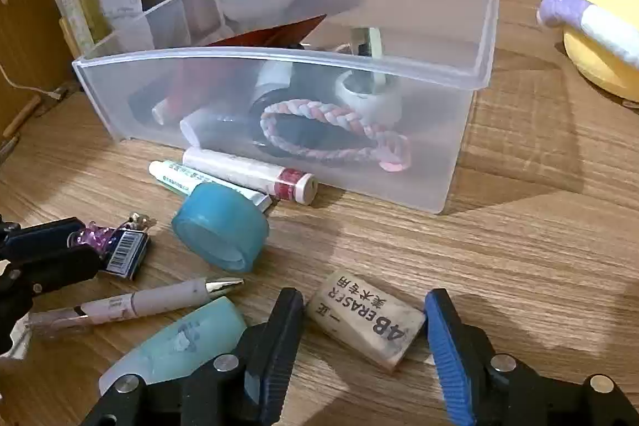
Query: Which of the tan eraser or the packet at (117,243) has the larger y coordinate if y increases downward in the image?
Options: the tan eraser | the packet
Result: the tan eraser
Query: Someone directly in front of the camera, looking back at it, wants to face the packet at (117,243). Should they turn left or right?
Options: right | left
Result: right
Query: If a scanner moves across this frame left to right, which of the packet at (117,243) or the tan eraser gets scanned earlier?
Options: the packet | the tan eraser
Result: the packet
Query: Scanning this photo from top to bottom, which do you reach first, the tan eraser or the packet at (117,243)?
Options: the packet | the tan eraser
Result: the packet
